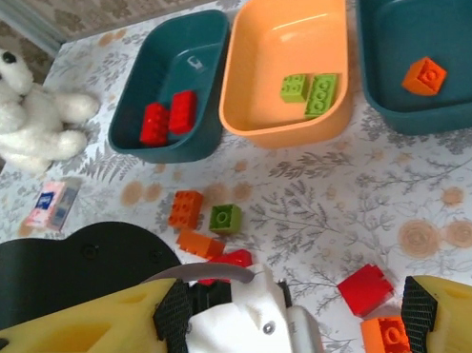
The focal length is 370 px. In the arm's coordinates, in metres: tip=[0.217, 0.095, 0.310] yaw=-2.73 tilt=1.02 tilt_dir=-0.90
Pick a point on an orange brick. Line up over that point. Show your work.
Orange brick: at (384, 336)
Going straight down, the gripper lands at: (421, 345)
Error right in the image ~ -0.026 m
Error up in the image ~ 0.007 m
Image right, in the arm's axes = (cos(yaw), sin(yaw)) = (cos(-2.73), sin(-2.73)) = (-0.916, -0.400)
Image up, in the arm's axes = (-sin(yaw), cos(yaw)) = (0.400, -0.916)
Move = error right * image right + error up * image up = -0.026 * (-0.916, -0.400) + 0.007 * (0.400, -0.916) = (0.027, 0.004) m
Goal = tip + move = (0.217, 0.095) + (0.027, 0.004) = (0.244, 0.099) m
Length of the move = sqrt(0.027**2 + 0.004**2) = 0.027 m
Lined up before moving (within 0.02 m)? 0.027 >= 0.02, so no
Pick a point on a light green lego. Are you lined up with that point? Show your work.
Light green lego: at (295, 86)
Going straight down, the gripper lands at: (421, 345)
Error right in the image ~ -0.100 m
Error up in the image ~ 0.309 m
Image right, in the arm's axes = (cos(yaw), sin(yaw)) = (cos(-2.73), sin(-2.73)) = (-0.916, -0.400)
Image up, in the arm's axes = (-sin(yaw), cos(yaw)) = (0.400, -0.916)
Move = error right * image right + error up * image up = -0.100 * (-0.916, -0.400) + 0.309 * (0.400, -0.916) = (0.215, -0.243) m
Goal = tip + move = (0.217, 0.095) + (0.215, -0.243) = (0.432, -0.148) m
Length of the move = sqrt(0.215**2 + (-0.243)**2) = 0.324 m
Lined up (within 0.02 m)? 0.324 >= 0.02, so no
